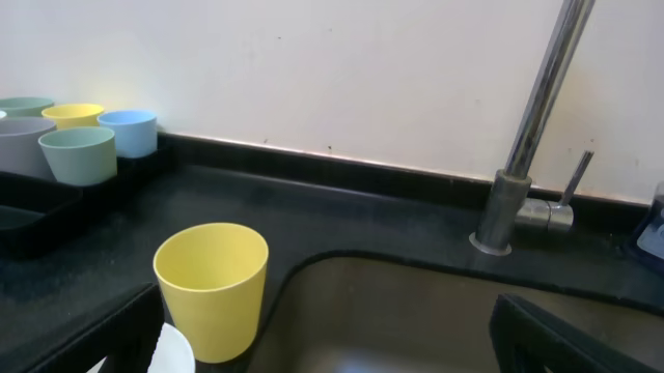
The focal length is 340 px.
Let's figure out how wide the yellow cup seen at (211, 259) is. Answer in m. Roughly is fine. approximately 0.07 m
